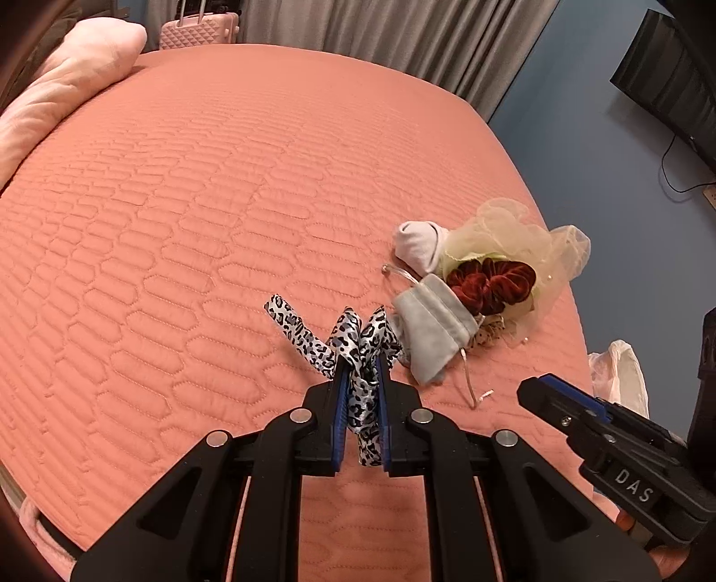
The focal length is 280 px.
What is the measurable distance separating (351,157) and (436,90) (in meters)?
0.812

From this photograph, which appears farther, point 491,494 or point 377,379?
point 377,379

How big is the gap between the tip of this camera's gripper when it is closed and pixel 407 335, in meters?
0.082

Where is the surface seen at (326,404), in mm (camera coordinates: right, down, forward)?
(-12, 35, 81)

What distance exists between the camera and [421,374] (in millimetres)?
198

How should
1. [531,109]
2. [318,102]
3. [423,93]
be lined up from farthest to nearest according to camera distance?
[531,109], [423,93], [318,102]

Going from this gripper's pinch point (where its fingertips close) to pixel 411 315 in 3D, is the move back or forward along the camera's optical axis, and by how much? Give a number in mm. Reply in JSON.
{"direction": "forward", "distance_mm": 72}

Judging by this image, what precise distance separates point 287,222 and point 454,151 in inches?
15.62

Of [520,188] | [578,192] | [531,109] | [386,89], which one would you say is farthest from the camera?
[531,109]

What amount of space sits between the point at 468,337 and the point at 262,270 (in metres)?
0.174

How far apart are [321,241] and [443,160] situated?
316mm

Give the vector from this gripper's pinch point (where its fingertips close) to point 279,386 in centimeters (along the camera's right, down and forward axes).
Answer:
(-5.8, 2.9, 4.8)

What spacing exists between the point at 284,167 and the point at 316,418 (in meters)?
0.308

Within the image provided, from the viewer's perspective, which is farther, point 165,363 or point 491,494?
point 165,363

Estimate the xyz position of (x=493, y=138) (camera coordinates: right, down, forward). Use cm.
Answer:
(38.5, -46.1, 66.2)

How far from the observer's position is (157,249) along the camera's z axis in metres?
0.198

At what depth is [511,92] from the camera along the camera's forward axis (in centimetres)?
110.1

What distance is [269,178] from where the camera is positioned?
0.284 m

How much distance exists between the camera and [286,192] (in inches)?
10.97

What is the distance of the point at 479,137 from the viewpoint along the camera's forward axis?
607mm

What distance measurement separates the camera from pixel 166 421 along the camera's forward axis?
13.7 cm

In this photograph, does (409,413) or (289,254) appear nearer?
(409,413)

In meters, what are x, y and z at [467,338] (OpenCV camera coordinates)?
(0.078, 0.033, 0.195)

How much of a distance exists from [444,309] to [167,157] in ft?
1.226

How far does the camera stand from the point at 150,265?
0.617ft

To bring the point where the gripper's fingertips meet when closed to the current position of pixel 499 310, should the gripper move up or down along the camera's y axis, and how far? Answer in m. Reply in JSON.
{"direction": "up", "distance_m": 0.022}

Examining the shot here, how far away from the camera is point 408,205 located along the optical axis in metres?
0.328
